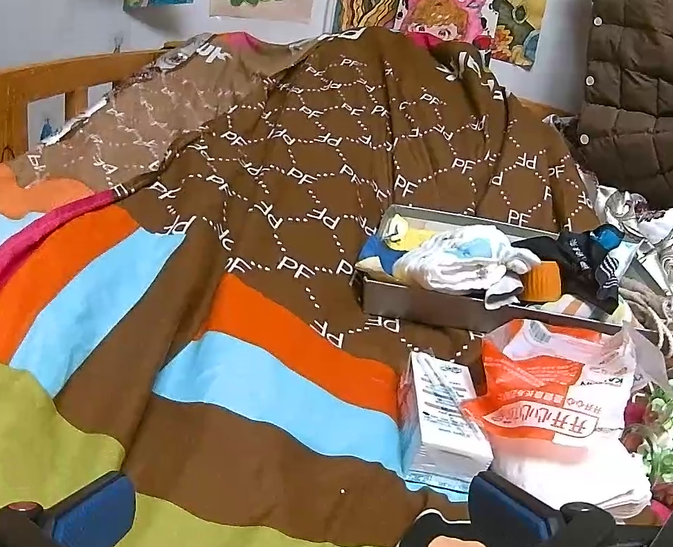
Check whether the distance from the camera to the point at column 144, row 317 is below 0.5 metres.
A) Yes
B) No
A
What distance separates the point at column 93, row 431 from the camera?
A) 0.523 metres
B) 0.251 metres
B
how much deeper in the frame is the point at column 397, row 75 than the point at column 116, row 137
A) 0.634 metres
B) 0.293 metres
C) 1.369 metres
B
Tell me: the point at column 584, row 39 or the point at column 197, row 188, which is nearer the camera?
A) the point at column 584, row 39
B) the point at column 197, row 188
B
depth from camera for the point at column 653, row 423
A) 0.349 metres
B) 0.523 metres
A
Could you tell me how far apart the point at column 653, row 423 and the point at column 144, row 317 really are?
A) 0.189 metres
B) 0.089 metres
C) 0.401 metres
C
